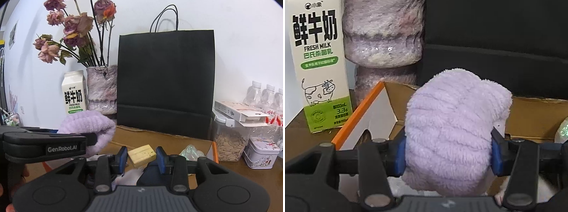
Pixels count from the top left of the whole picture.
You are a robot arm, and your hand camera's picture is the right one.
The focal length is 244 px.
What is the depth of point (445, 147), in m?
0.114
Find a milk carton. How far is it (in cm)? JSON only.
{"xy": [316, 49], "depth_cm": 27.4}
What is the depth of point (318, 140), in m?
0.297
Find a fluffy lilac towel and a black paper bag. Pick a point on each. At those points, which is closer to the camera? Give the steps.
Fluffy lilac towel: at (454, 130), depth ≈ 11.9 cm
Black paper bag: at (516, 0), depth ≈ 29.5 cm
Comparison: 11.9 < 29.5
Closer: fluffy lilac towel
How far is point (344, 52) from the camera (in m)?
0.300
